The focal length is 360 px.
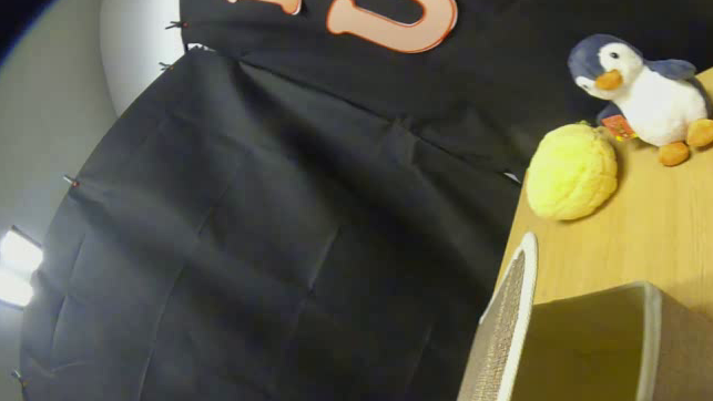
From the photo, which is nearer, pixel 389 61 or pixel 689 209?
pixel 689 209

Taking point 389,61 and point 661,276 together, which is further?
point 389,61

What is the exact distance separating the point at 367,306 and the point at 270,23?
1004mm

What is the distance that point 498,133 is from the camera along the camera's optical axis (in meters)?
0.981

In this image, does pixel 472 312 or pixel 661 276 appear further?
pixel 472 312

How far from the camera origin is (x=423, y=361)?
907 mm

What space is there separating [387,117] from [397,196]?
0.288m

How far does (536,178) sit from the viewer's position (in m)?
0.507

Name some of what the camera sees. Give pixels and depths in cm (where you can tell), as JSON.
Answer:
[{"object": "yellow round plush", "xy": [571, 172], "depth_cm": 44.7}, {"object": "beige fabric storage box", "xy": [635, 373]}, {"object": "penguin toy", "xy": [647, 99], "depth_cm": 34.2}]

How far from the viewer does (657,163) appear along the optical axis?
1.293 ft

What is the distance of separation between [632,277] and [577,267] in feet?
0.384

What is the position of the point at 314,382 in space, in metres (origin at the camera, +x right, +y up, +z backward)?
(-0.142, -0.532, -0.850)

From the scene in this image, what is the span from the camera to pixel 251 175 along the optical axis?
1074 mm

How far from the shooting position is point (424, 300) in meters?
0.976

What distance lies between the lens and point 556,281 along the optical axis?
48.0cm

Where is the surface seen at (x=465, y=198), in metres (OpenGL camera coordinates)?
(0.316, 0.010, -1.037)

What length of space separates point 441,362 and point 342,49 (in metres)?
1.060

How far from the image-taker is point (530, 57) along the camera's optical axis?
0.682 meters
